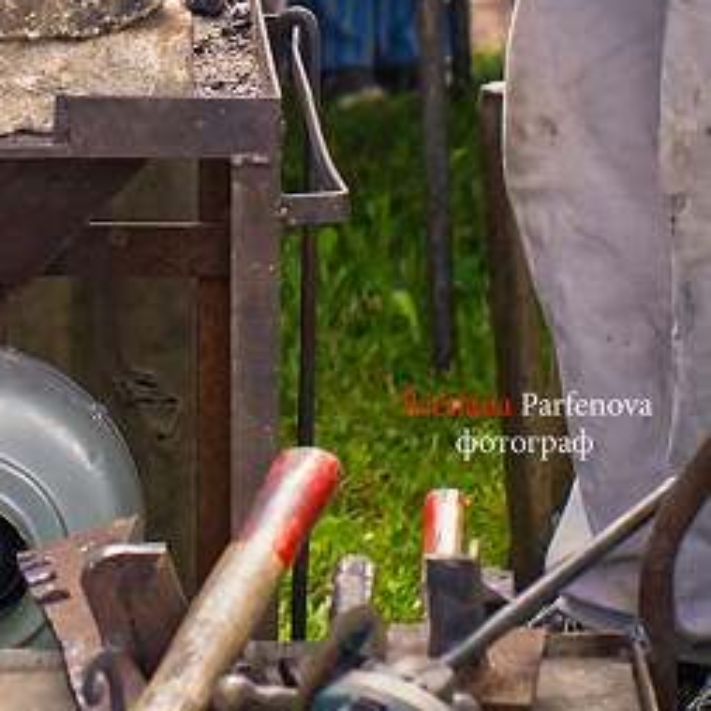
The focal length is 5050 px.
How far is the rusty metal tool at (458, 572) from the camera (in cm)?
386.0
